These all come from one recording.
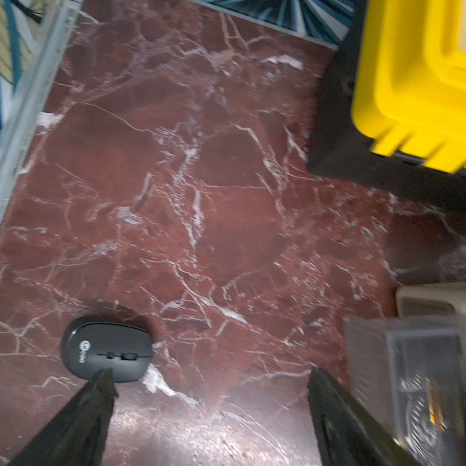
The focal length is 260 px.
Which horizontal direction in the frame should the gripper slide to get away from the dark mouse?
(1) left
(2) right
(2)
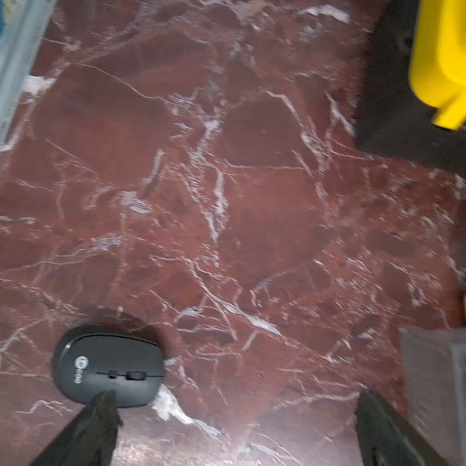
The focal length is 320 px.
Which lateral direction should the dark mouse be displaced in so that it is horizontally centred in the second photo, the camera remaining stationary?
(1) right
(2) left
(1)
